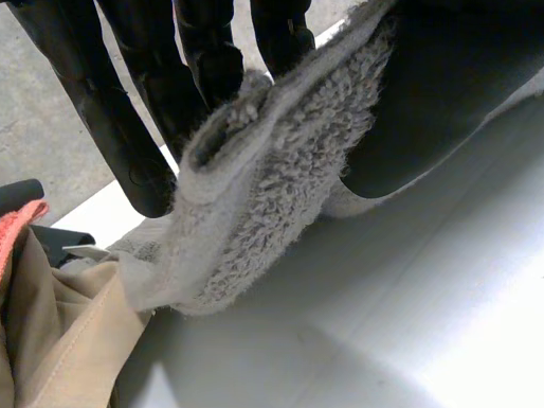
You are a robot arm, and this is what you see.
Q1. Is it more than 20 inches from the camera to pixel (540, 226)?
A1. no

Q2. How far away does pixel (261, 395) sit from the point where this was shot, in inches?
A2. 7.4 inches.

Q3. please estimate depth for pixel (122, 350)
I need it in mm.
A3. Estimated at 220 millimeters.

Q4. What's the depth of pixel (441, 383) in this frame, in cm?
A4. Its depth is about 15.9 centimeters.

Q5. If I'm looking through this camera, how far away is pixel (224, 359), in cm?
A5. About 21.6 centimeters from the camera.

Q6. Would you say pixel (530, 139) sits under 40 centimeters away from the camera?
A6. yes

